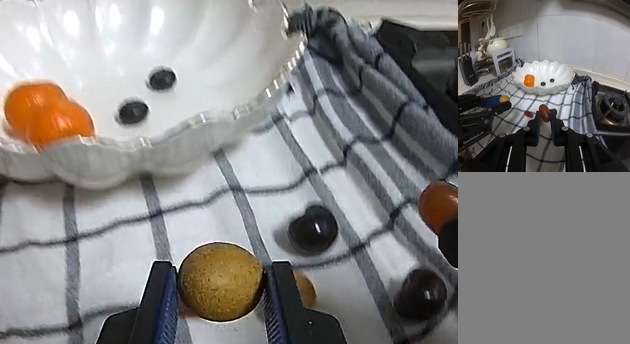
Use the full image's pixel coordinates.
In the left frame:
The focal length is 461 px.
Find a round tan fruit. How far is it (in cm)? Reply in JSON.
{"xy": [221, 282], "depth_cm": 10.9}
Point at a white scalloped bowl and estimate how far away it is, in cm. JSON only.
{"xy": [225, 16], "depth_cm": 40.5}
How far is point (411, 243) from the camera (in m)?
0.248
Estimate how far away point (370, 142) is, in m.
0.310
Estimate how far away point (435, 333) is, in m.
0.205
